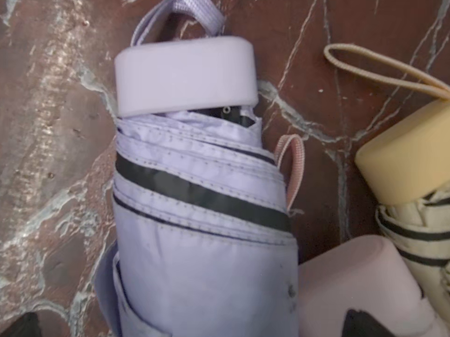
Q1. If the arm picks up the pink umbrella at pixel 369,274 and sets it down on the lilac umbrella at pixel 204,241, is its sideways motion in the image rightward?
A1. No.

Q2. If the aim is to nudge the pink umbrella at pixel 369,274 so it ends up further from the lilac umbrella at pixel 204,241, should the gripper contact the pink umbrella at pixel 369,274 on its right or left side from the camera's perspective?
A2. Left.

